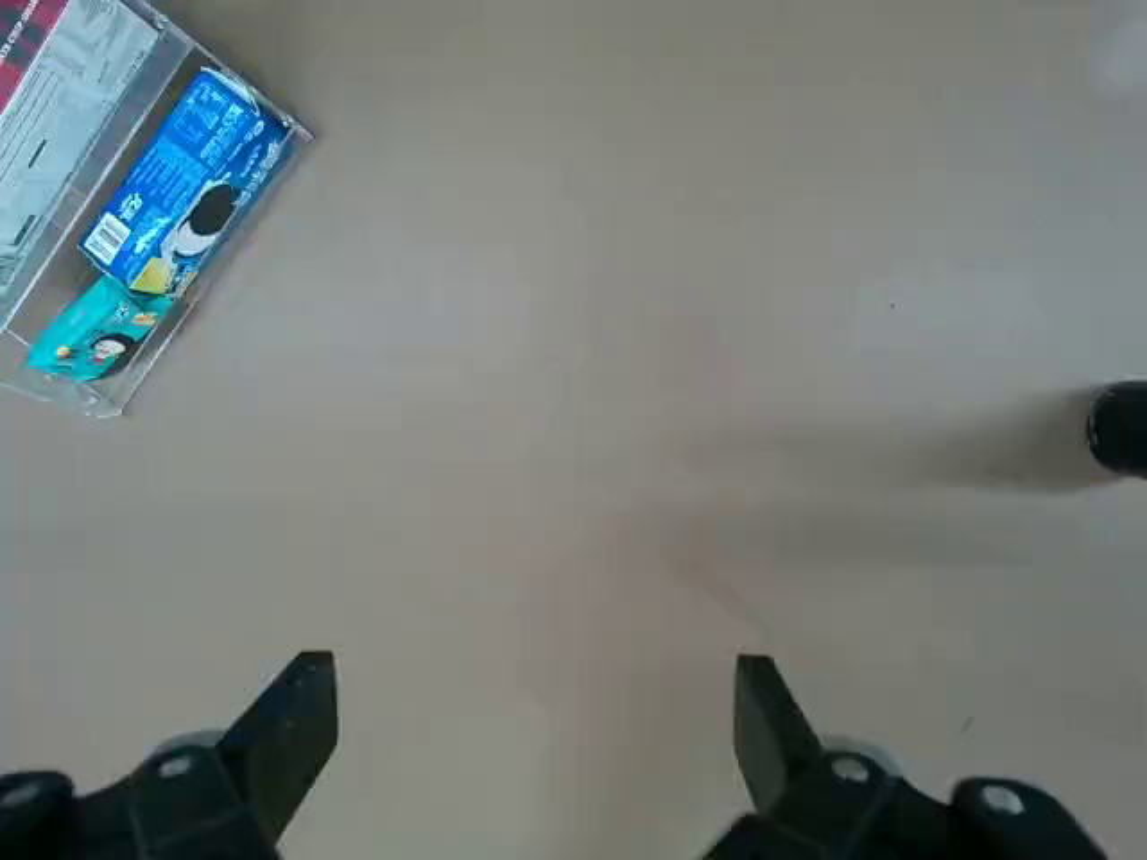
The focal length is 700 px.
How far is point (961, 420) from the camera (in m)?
0.62
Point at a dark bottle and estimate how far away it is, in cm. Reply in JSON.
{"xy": [1119, 432], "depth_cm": 58.3}
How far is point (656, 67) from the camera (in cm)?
59.0
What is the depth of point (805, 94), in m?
0.59
